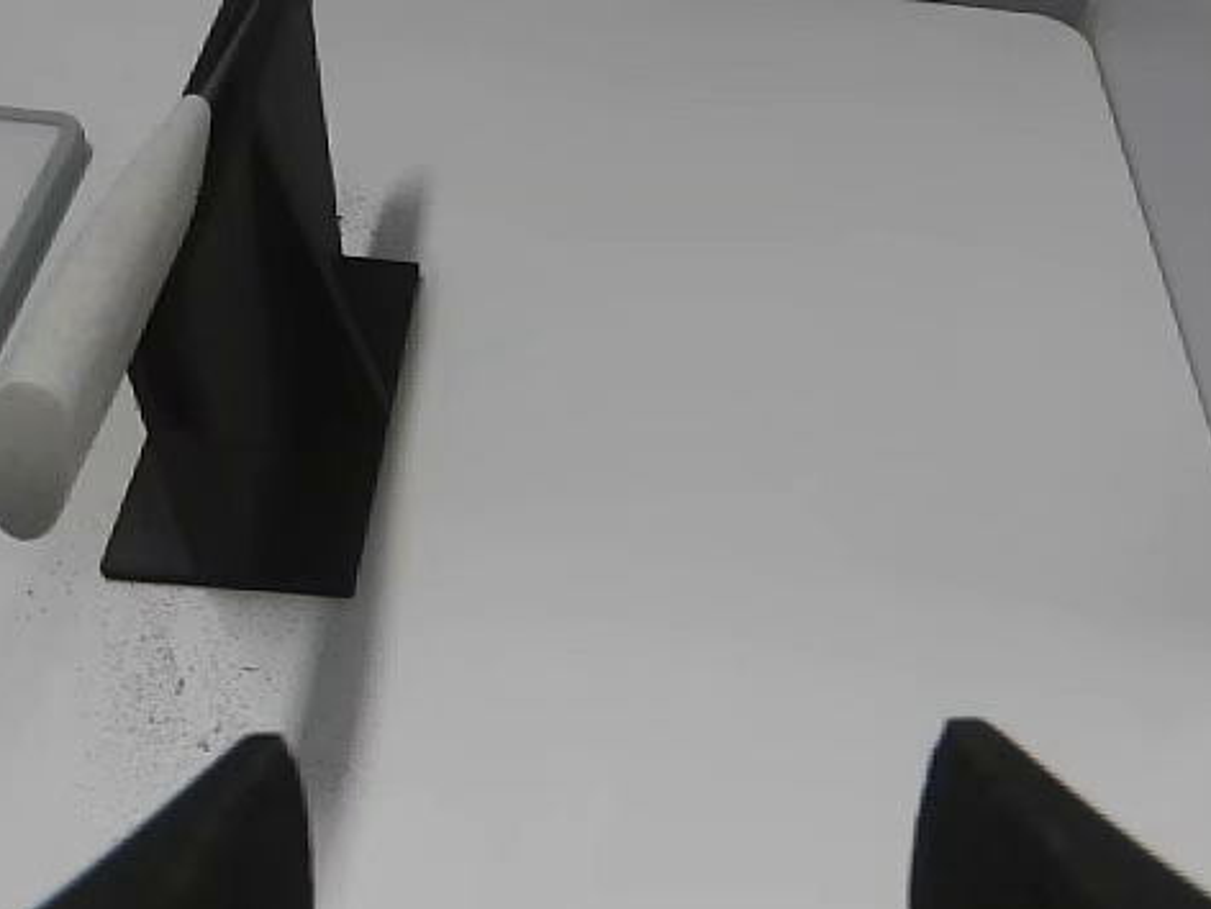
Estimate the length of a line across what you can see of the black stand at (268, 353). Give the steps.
True size ≈ 16.5 cm
Endpoints: (219, 585), (321, 108)
Apparent size = √((321 - 219)² + (585 - 108)²) = 488 px
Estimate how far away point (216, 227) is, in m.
0.327
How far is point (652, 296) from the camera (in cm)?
49.6
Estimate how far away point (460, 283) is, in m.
0.491
